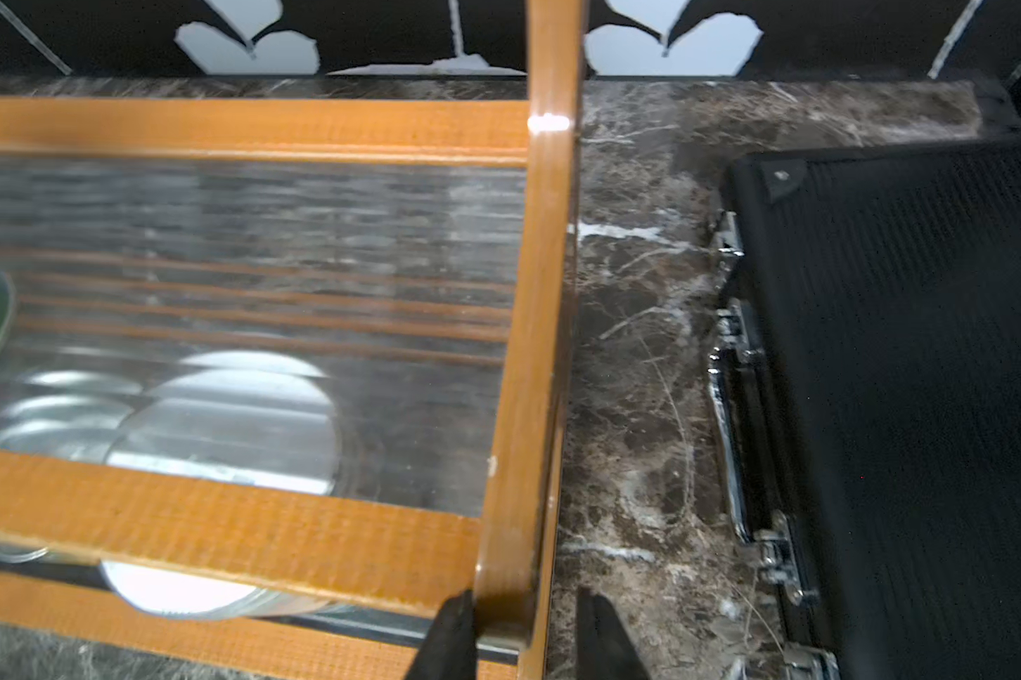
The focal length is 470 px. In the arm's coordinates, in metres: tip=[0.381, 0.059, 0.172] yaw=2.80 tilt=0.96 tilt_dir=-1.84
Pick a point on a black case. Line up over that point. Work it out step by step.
Black case: at (956, 360)
Spot straight below the gripper: (524, 613)
Error right in the picture ≈ 0.183 m
Error up in the picture ≈ 0.096 m
Picture right, in the arm's axes = (cos(yaw), sin(yaw)) = (cos(2.80), sin(2.80)) = (-0.942, 0.335)
Picture up, in the arm's axes = (-sin(yaw), cos(yaw)) = (-0.335, -0.942)
Move = error right × picture right + error up × picture up = 0.183 × (-0.942, 0.335) + 0.096 × (-0.335, -0.942) = (-0.205, -0.029) m
Goal = tip + move = (0.381, 0.059) + (-0.205, -0.029) = (0.176, 0.030) m
Length of the move = √((-0.205)² + (-0.029)²) = 0.207 m
Lined up before moving (within 0.02 m)? 0.207 ≥ 0.02, so no
